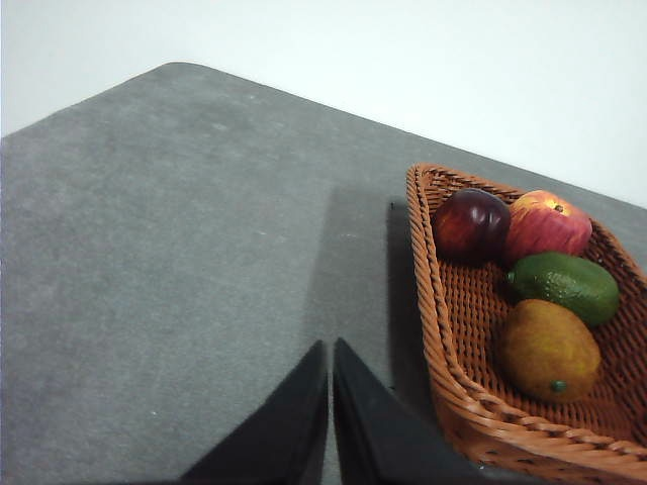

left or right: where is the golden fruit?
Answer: right
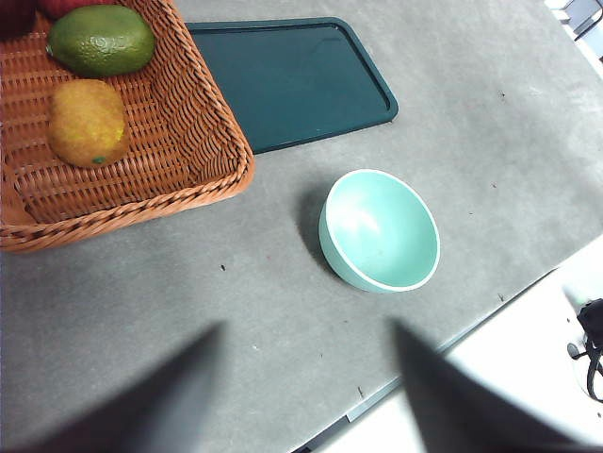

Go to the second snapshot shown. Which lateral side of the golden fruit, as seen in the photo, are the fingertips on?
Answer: right
